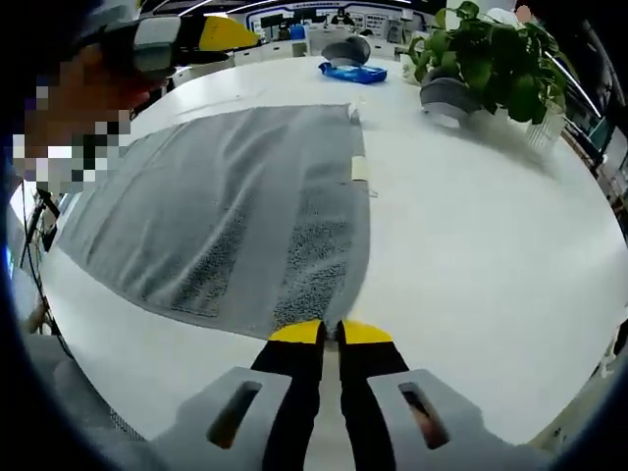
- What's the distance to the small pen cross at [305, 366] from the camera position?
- I'd need a view that shows the small pen cross, and this one doesn't.
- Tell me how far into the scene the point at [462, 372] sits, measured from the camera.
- 3.6 in.
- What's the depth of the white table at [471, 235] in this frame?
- 6.1 in.
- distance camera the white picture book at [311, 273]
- There isn't a white picture book in this view.
